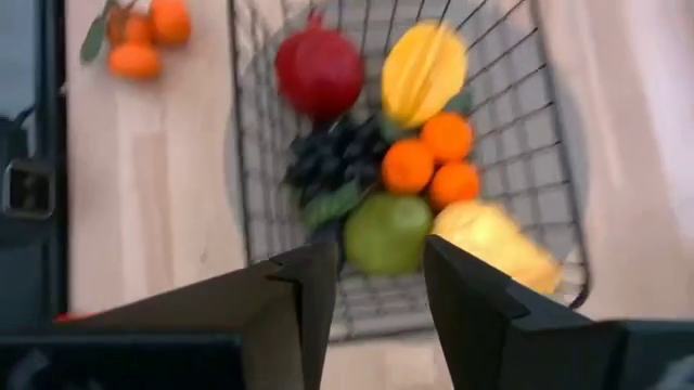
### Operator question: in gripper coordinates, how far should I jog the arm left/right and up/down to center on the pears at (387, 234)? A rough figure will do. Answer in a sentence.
Move 1 inch right and 3 inches down.

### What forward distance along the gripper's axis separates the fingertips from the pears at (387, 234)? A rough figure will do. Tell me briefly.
6 inches or so.

